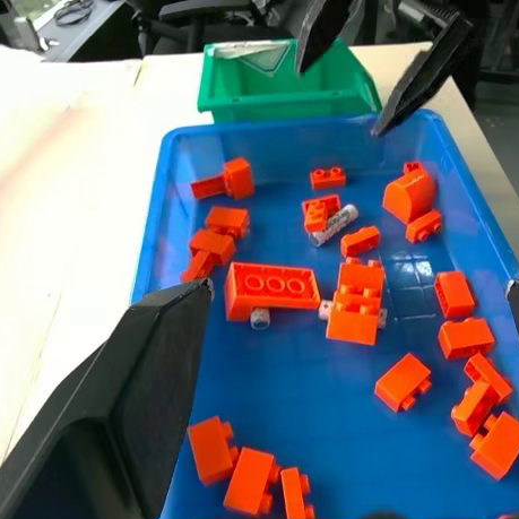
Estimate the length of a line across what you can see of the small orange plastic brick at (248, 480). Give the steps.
Real span ≈ 1.9 cm
Endpoints: (232, 476), (268, 487)
Span in pixels = √((268 − 232)² + (487 − 476)²) = 38 px
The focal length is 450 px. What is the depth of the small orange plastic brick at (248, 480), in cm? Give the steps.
Distance from the camera = focal length × real span ÷ span in pixels = 450 × 1.9 ÷ 38 = 22.5 cm
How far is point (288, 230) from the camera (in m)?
0.366
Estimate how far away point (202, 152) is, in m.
0.382
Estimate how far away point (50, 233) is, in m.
0.382
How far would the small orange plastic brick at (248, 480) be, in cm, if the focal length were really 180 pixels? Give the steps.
Distance from the camera = focal length × real span ÷ span in pixels = 180 × 1.9 ÷ 38 = 9.0 cm
